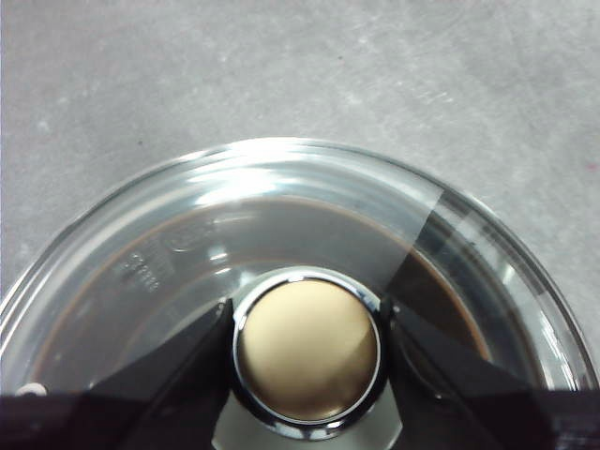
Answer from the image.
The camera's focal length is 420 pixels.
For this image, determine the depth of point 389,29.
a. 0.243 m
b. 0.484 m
b. 0.484 m
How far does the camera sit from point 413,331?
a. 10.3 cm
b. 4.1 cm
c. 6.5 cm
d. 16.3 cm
a. 10.3 cm
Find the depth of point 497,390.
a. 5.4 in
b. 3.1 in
b. 3.1 in
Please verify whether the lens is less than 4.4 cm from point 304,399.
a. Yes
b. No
b. No
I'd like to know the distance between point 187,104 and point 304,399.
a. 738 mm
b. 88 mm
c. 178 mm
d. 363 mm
d. 363 mm
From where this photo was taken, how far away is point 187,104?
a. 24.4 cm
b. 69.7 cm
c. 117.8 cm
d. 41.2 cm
d. 41.2 cm
